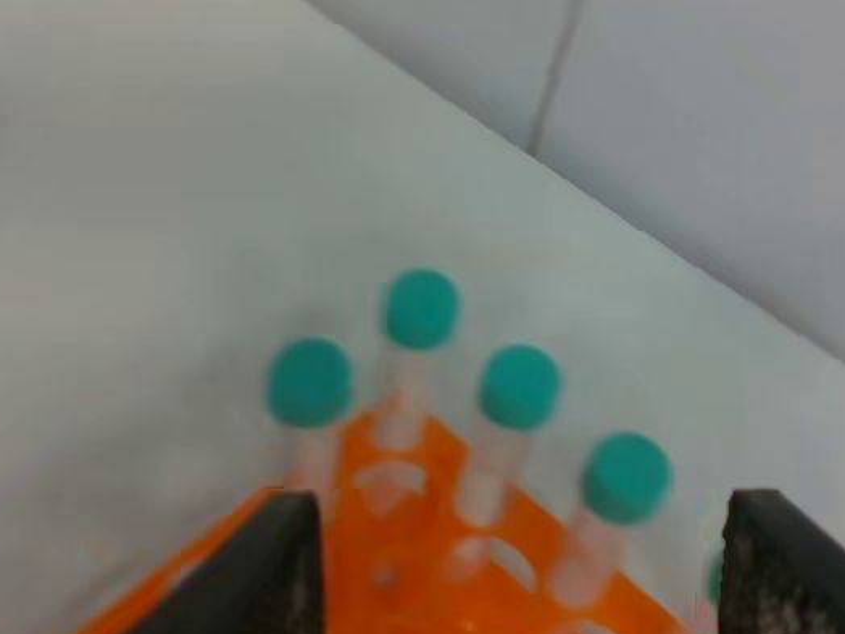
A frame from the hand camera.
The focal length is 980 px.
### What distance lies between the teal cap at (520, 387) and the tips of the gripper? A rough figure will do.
I estimate 12 centimeters.

